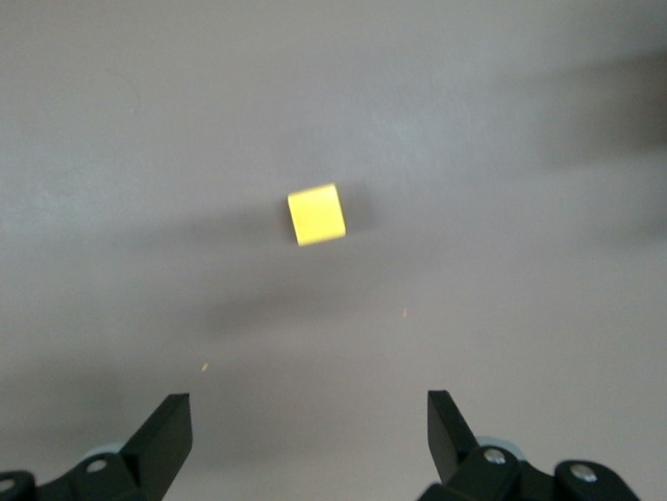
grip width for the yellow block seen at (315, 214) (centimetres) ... 5
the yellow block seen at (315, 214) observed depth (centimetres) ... 40
